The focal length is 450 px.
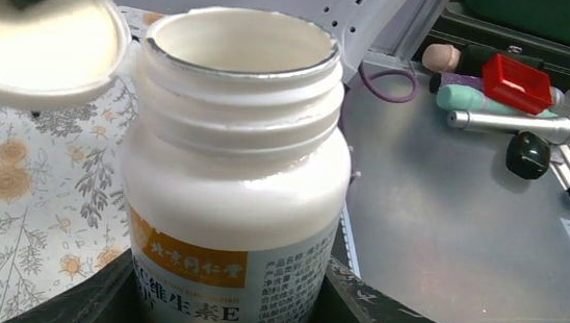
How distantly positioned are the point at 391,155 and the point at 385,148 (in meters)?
0.015

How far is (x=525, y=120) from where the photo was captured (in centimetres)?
76.4

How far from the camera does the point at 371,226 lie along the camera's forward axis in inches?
21.51

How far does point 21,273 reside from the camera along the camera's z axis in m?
0.368

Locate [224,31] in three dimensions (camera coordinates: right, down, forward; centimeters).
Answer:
(-1.3, -2.6, 9.3)

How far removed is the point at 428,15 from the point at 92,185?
0.621 m

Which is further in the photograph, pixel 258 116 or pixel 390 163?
pixel 390 163

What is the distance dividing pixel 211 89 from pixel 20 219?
417 mm

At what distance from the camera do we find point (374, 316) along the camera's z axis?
0.291 ft

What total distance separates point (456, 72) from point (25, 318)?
84.6 centimetres

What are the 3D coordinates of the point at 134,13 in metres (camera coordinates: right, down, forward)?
(-0.235, -0.230, 0.693)

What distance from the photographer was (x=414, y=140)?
693mm

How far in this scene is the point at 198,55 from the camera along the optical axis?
0.088 meters

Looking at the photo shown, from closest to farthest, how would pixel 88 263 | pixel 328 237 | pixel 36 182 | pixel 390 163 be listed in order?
pixel 328 237, pixel 88 263, pixel 36 182, pixel 390 163

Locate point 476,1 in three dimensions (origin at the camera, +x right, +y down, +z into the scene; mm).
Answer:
(328, -274, 838)

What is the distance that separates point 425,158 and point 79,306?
635mm

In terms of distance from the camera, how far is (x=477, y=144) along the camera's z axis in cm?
73.8

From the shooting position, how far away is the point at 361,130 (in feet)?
2.190

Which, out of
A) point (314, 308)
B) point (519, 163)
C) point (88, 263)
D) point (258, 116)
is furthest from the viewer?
point (519, 163)

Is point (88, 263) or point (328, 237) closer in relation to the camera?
point (328, 237)

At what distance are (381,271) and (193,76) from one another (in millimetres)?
471

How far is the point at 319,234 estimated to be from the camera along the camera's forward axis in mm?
90

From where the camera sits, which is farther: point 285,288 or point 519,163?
point 519,163
